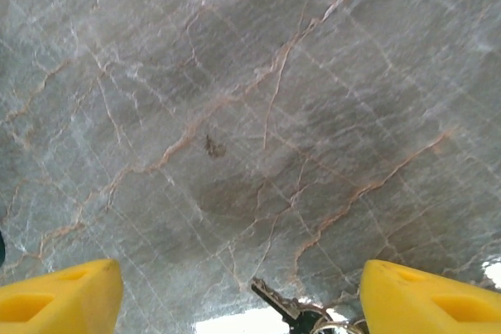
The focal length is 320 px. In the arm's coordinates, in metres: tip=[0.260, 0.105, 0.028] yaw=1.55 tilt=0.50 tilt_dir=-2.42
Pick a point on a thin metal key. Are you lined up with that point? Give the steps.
Thin metal key: at (300, 317)
Where the gripper would land: (257, 254)
Offset right in the picture ≈ 0.014 m
Offset up in the picture ≈ -0.020 m
Picture right, in the arm's axes = (cos(yaw), sin(yaw)) = (cos(1.55), sin(1.55)) = (0.021, 1.000)
Picture up, in the arm's axes = (-sin(yaw), cos(yaw)) = (-1.000, 0.021)
Move = offset right × picture right + offset up × picture up = 0.014 × (0.021, 1.000) + (-0.020) × (-1.000, 0.021) = (0.020, 0.014) m
Target = tip + move = (0.260, 0.105) + (0.020, 0.014) = (0.280, 0.119) m
Length of the move = √(0.020² + 0.014²) = 0.024 m
Lined up (within 0.02 m)? 0.024 ≥ 0.02, so no
